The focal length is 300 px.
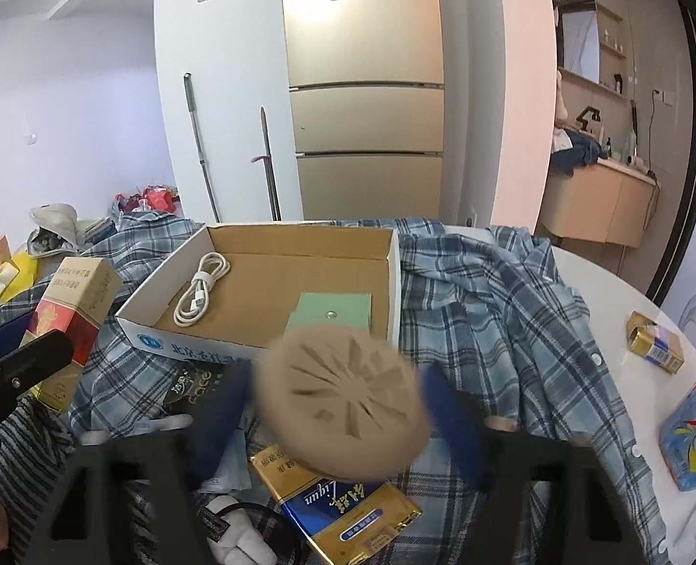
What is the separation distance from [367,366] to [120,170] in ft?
11.048

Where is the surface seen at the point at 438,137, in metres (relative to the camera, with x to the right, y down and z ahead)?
(0.315, -0.501, 0.911)

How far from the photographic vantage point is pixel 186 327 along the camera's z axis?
0.257 m

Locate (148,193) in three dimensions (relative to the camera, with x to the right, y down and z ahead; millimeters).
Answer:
(-1977, -901, 2392)

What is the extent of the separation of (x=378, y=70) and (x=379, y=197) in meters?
0.469

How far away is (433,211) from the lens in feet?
3.521

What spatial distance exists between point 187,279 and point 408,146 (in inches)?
34.61

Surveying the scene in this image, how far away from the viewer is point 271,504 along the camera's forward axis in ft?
0.445

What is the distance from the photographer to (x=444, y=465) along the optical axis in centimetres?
15.5

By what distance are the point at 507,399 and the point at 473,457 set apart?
14.1cm

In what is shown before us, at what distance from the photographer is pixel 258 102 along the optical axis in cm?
130.3

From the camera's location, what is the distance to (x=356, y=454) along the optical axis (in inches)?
3.25

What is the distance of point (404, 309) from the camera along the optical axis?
0.280m

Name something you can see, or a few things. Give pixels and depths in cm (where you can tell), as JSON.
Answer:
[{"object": "tan disc", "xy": [343, 400], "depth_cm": 9.6}, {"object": "glossy gold-and-blue pack", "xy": [355, 519], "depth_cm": 10.8}, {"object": "plaid shirt", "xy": [496, 330], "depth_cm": 23.2}, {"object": "open cardboard box", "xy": [387, 260]}]

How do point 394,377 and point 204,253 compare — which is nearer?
point 394,377

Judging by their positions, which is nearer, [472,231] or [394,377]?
[394,377]

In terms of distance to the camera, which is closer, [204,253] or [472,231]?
[204,253]

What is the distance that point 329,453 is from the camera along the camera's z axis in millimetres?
81
